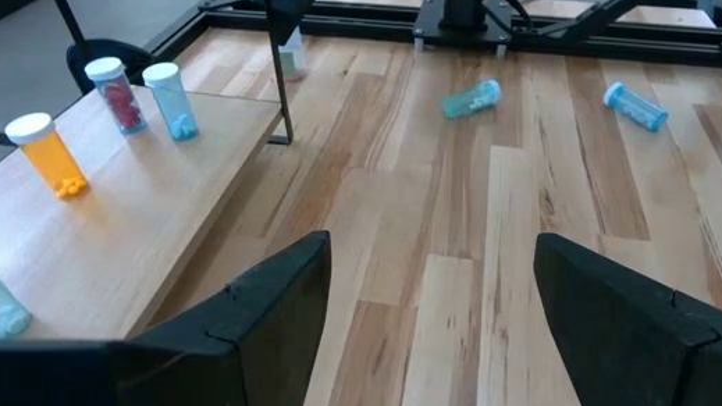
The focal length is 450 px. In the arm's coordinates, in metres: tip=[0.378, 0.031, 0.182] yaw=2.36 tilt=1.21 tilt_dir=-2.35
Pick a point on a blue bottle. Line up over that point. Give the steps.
Blue bottle: pixel (622, 100)
Where the gripper would land: below the picture
Error right in the picture ≈ 0.225 m
Error up in the picture ≈ 0.346 m
Picture right, in the arm's axes = (cos(yaw), sin(yaw)) = (cos(2.36), sin(2.36)) = (-0.710, 0.704)
Picture up, in the arm's axes = (-sin(yaw), cos(yaw)) = (-0.704, -0.710)
Move = error right * picture right + error up * picture up = 0.225 * (-0.710, 0.704) + 0.346 * (-0.704, -0.710) = (-0.403, -0.087) m
Target = tip + move = (0.378, 0.031) + (-0.403, -0.087) = (-0.025, -0.056) m
Distance to move = sqrt((-0.403)^2 + (-0.087)^2) = 0.412 m
Lined up before the move (within 0.02 m)? 0.412 >= 0.02, so no
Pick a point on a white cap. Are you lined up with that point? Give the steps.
White cap: pixel (31, 125)
Where the gripper would land: below the picture
Error right in the picture ≈ -0.260 m
Error up in the picture ≈ 0.180 m
Picture right, in the arm's axes = (cos(yaw), sin(yaw)) = (cos(2.36), sin(2.36)) = (-0.710, 0.704)
Picture up, in the arm's axes = (-sin(yaw), cos(yaw)) = (-0.704, -0.710)
Move = error right * picture right + error up * picture up = -0.260 * (-0.710, 0.704) + 0.180 * (-0.704, -0.710) = (0.058, -0.311) m
Target = tip + move = (0.378, 0.031) + (0.058, -0.311) = (0.436, -0.280) m
Distance to move = sqrt(0.058^2 + (-0.311)^2) = 0.316 m
Lined up (within 0.02 m)? 0.316 >= 0.02, so no
